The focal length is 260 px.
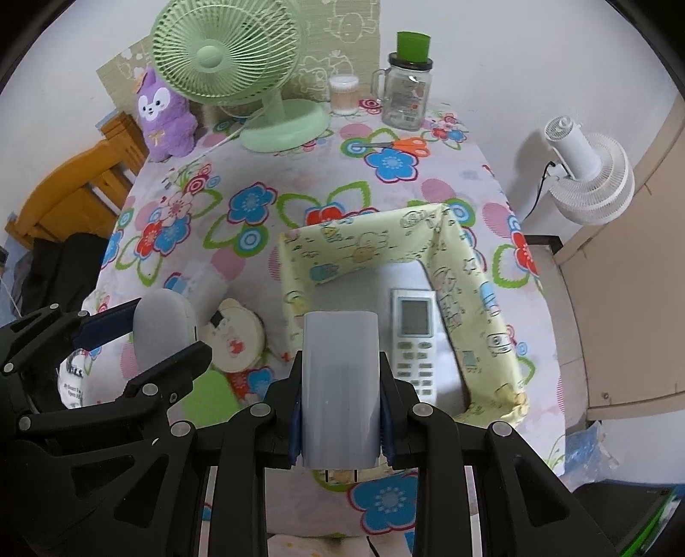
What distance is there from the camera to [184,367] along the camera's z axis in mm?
104

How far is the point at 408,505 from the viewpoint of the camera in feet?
0.666

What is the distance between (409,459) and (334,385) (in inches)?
1.37

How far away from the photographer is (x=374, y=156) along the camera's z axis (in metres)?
0.375

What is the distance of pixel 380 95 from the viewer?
1.461 ft

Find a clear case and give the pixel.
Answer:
(210,291)

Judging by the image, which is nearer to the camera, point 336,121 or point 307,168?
point 307,168

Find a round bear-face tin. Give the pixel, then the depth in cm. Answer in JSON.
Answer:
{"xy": [238, 339], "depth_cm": 26.5}

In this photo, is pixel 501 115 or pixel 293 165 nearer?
pixel 293 165

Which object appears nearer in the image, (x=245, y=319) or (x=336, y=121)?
(x=245, y=319)

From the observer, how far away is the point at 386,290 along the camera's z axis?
282 mm

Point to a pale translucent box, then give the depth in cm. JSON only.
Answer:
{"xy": [341, 386], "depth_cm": 8.4}

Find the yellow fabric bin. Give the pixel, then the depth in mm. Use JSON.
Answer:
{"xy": [364, 249], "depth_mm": 242}

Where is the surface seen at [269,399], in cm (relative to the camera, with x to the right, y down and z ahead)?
(-2.5, 3.7, 8.5)

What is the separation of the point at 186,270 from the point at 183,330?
0.243 m

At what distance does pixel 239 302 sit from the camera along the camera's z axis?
11.67 inches

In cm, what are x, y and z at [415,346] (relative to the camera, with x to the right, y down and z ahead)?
(7.0, 4.9, 23.7)

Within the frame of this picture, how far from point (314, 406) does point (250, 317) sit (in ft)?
0.683

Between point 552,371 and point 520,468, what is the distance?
0.292 meters

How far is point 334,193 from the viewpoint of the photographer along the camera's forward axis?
0.348 m

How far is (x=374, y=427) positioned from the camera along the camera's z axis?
8.0cm

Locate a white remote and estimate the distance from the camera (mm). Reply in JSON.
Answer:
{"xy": [414, 339], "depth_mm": 239}
